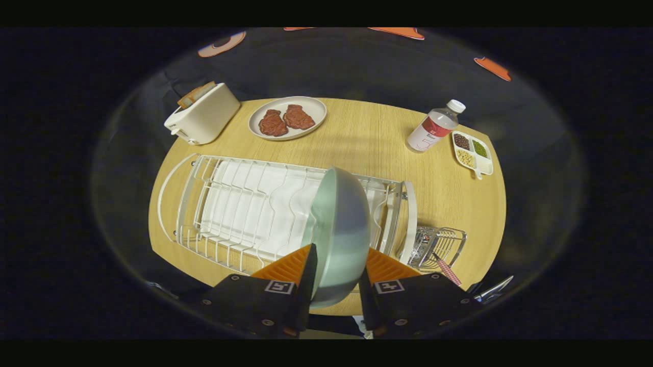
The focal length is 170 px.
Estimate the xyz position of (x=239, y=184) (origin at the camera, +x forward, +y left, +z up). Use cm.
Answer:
(33.6, 20.8, 1.4)

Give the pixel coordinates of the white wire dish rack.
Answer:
(240, 204)

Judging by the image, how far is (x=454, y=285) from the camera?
2.13 inches

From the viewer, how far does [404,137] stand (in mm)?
363

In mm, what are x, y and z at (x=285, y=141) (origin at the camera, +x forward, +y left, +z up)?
(369, 107, 132)

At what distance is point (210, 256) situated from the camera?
292mm

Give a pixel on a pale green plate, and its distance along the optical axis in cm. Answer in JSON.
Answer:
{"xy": [341, 229], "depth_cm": 9.1}

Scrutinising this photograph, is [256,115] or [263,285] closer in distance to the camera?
[263,285]

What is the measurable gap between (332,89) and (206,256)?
24.72 inches

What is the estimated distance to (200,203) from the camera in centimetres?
32.6

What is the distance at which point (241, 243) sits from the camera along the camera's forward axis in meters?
0.304

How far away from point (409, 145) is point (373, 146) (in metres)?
0.086

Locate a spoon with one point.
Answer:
[449, 272]

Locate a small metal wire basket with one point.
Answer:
(438, 244)

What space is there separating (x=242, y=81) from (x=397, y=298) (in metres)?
0.702

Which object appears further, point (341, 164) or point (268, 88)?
point (268, 88)

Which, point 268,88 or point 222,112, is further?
point 268,88

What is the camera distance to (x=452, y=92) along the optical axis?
31.0 cm

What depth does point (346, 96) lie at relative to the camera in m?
0.437

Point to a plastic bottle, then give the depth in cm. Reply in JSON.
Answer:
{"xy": [433, 127], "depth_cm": 24.3}

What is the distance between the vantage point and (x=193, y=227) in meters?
0.308

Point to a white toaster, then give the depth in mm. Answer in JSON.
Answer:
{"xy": [203, 114], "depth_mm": 280}

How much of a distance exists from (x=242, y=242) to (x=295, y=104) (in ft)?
1.322
